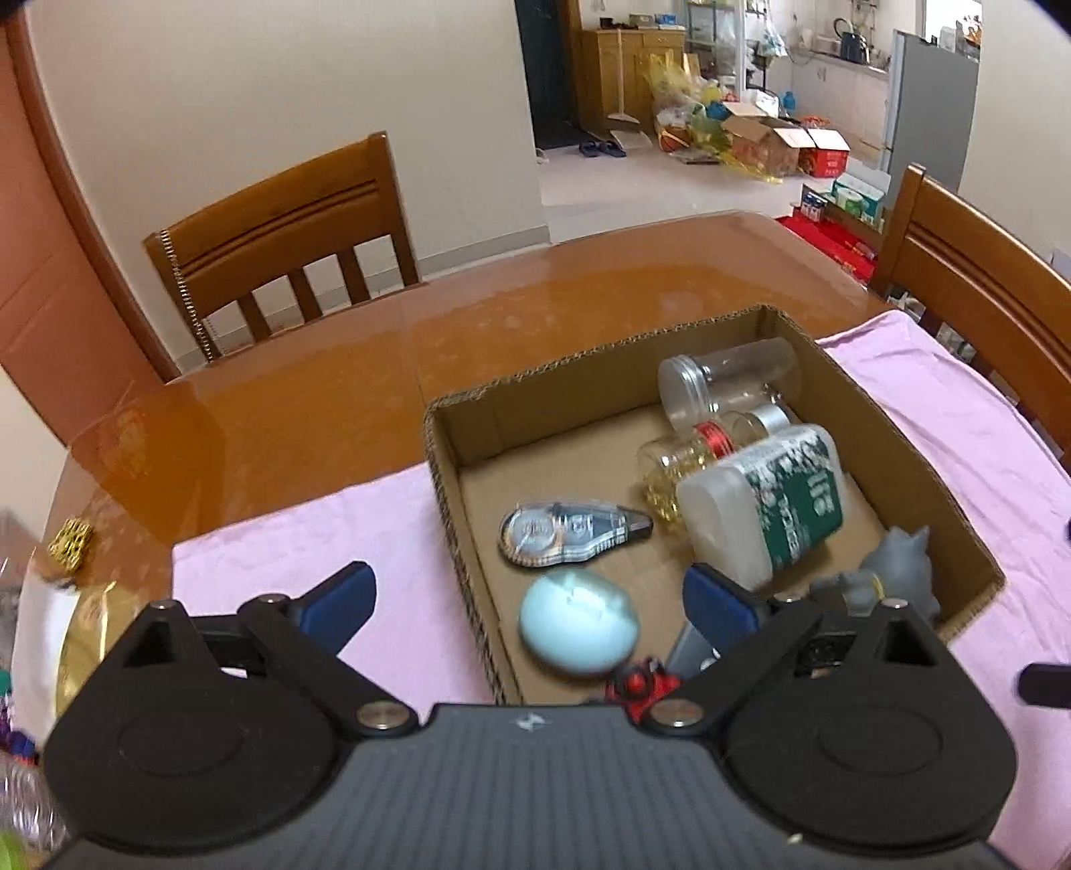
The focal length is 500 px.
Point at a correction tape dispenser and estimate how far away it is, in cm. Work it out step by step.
Location: (568, 536)
Opposite edges: (498, 541), (652, 522)
Apparent size = sqrt((652 - 498)**2 + (541 - 522)**2) = 155 px
Real size ~ 8.7 cm
Distance from the camera = focal length * real size / apparent size = 500 * 8.7 / 155 = 28.1 cm
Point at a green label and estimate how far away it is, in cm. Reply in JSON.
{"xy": [770, 510], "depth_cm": 21.8}
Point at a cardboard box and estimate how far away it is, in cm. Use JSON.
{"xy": [462, 429], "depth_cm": 30.6}
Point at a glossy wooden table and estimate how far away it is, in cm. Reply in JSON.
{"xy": [402, 348], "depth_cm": 44.5}
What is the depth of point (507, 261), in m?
0.526
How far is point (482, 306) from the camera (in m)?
0.472
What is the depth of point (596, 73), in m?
2.782
